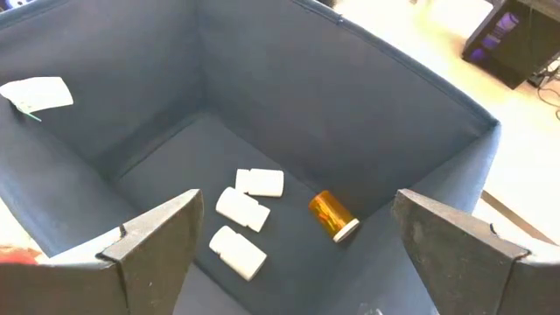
1. How far does the orange bottle @ [332, 214] lie from the point of view of this shot? Answer in a sentence.
I'd estimate 16.3 inches.
2. Let's figure out how wide the orange bottle @ [332, 214] is. Tell me briefly.
Maybe 1.7 inches.
3. How big is the orange bottle @ [332, 214] along its longest side? Tell me briefly.
Estimated 2.9 inches.
